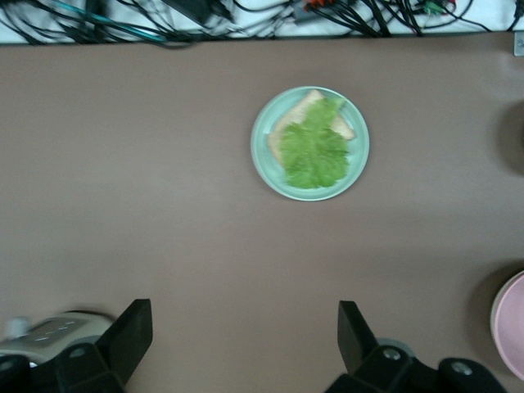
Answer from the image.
**Question:** how much left or right till im lined up with the blue plate @ (x=268, y=167)
**Answer:** Relative to the jaws, the side-to-side position of the blue plate @ (x=268, y=167) is 0.6 in to the right.

**Question:** vertical offset, wrist-cam image, gripper line to the blue plate @ (x=268, y=167)
**Answer:** From the hand camera's perspective, the blue plate @ (x=268, y=167) is offset from the gripper centerline by 3.3 in up.

**Question:** How far away along the pointing direction is the blue plate @ (x=268, y=167) from the gripper fingertips?
**Answer:** The gripper's remaining advance to be level with the blue plate @ (x=268, y=167) is 16.0 in.

